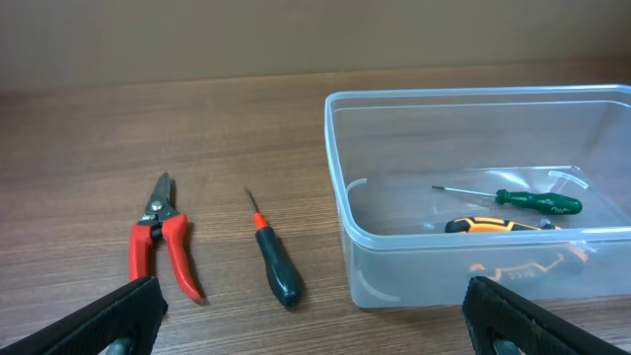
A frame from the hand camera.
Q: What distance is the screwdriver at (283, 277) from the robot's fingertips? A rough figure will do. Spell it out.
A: Sixteen centimetres.
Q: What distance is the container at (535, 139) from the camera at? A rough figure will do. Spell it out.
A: Thirty-five centimetres.
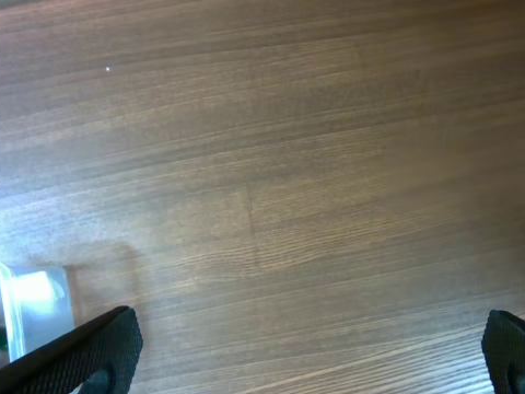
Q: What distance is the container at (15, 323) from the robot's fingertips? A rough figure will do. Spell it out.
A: Thirty-three centimetres.
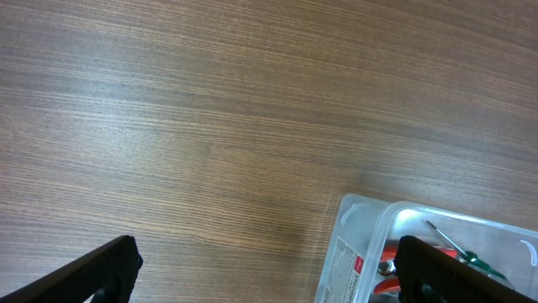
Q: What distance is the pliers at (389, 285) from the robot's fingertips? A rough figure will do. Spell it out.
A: Twenty-six centimetres.
